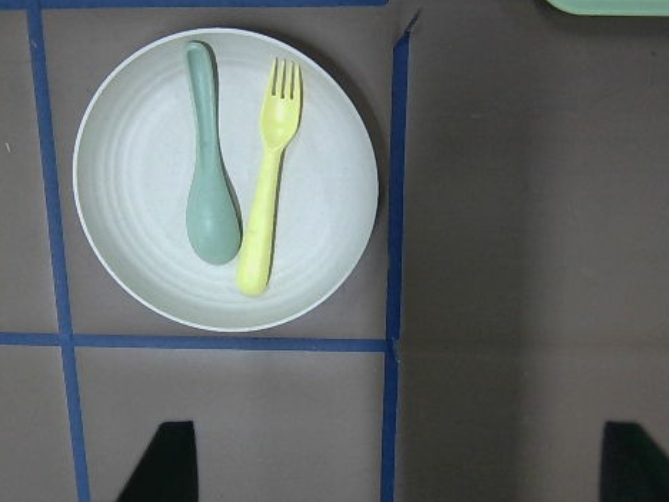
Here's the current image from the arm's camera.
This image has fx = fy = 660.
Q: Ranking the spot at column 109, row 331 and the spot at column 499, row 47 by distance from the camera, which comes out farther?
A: spot at column 109, row 331
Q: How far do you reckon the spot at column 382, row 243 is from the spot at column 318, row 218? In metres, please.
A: 0.049
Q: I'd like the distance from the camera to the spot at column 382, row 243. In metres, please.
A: 0.466
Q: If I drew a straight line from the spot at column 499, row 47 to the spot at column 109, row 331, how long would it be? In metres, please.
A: 0.341
